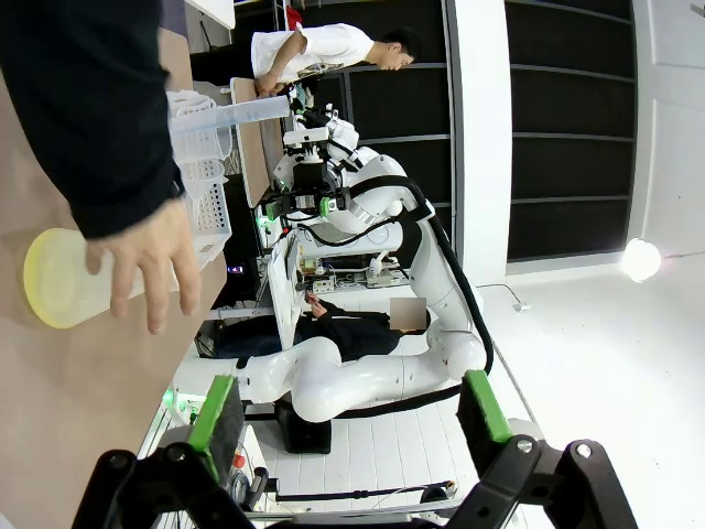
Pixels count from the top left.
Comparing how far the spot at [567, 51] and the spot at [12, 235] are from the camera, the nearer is the spot at [12, 235].
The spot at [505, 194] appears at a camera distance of 4.69 metres.
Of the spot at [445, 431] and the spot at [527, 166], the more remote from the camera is the spot at [527, 166].
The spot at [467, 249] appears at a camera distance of 5.00 metres.
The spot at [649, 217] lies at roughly 4.41 metres from the camera.
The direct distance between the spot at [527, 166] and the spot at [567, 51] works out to 1.65 metres.
